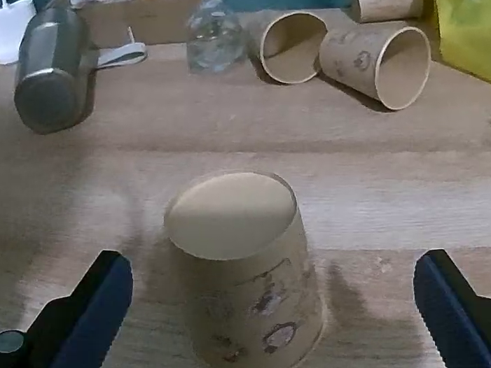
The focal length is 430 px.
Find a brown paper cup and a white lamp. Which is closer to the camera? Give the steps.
Brown paper cup: pixel (251, 281), depth: about 15.0 cm
White lamp: pixel (10, 29), depth: about 56.7 cm
Compare the depths: 15.0 < 56.7
Closer to the camera: brown paper cup
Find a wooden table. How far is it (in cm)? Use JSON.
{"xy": [420, 170], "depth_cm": 29.3}
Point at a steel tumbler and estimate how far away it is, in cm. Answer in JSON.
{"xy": [51, 78], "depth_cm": 34.8}
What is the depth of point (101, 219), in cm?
28.0
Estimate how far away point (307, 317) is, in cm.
17.8
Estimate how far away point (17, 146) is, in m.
0.37
